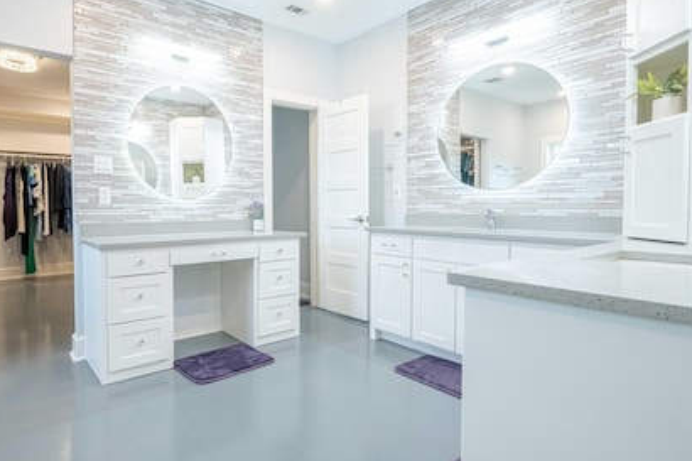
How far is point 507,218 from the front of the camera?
126 inches

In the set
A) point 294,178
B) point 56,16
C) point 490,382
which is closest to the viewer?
point 490,382

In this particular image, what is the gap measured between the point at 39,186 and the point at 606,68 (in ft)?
21.1

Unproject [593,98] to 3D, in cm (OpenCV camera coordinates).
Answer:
(149, -83, 284)

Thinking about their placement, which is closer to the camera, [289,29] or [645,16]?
[645,16]

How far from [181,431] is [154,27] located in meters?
2.83

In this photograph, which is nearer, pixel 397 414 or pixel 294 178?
pixel 397 414

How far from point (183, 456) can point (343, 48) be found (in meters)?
3.91

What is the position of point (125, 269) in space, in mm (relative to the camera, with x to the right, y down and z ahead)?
(-1384, 242, 2327)

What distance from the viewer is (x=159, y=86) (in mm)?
2964

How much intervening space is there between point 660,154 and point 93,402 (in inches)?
121

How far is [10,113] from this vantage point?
15.8ft

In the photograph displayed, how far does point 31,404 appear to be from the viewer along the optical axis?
6.53 feet

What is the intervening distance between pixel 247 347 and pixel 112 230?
1.34 m

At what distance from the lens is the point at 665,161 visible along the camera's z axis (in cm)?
205

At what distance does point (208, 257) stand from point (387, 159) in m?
1.98

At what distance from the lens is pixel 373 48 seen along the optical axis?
157 inches

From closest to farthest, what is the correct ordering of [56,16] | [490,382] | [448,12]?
[490,382] → [56,16] → [448,12]

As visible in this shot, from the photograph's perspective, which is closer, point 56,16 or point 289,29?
point 56,16

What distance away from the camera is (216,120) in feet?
11.0

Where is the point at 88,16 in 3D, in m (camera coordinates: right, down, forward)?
(-1.84, -1.53, 2.56)

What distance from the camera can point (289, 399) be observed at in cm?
228

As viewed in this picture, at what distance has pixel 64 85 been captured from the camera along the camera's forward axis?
16.1ft
